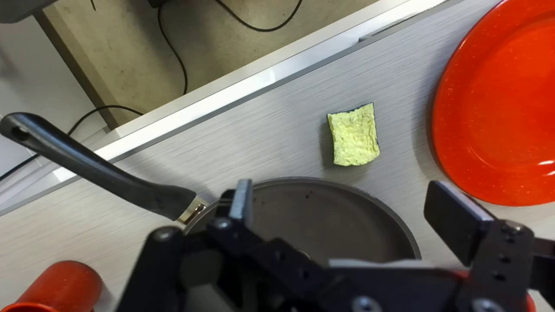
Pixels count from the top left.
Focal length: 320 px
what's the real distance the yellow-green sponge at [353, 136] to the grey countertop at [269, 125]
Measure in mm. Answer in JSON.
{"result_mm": 98}
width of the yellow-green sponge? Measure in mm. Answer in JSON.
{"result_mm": 50}
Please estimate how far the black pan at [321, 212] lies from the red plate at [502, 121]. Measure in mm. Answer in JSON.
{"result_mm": 238}
